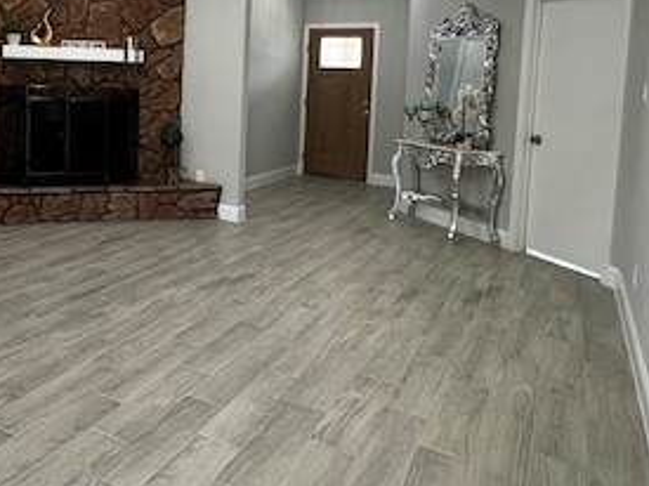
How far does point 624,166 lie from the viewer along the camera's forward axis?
451 centimetres

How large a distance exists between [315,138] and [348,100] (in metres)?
0.67

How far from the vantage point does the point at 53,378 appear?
2724 mm

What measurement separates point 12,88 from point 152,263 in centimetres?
215

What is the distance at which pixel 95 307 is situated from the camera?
3.50 meters

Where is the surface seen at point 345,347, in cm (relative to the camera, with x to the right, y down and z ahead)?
(7, 48, 336)

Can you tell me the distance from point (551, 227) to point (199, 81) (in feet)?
10.4

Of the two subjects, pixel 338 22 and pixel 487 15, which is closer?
pixel 487 15

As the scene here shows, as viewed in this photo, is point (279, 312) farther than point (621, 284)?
No

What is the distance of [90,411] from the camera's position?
2.53m

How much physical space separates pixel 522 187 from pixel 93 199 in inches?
137

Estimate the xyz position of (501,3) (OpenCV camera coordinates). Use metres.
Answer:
(1.43, -1.99, 5.30)

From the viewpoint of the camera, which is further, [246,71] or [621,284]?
[246,71]

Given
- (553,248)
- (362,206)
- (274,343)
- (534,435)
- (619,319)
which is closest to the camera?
(534,435)

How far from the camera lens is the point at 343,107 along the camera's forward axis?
26.8 ft

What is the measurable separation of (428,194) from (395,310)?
8.10 feet

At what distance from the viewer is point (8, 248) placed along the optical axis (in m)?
4.34

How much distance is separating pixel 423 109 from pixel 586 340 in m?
2.80

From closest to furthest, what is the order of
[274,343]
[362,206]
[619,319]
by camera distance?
[274,343] < [619,319] < [362,206]

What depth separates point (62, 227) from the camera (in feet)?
16.5

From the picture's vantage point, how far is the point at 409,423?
276cm

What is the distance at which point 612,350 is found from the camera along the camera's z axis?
3.68 meters

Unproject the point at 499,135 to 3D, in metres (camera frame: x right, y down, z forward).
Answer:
(1.37, -0.91, 5.45)
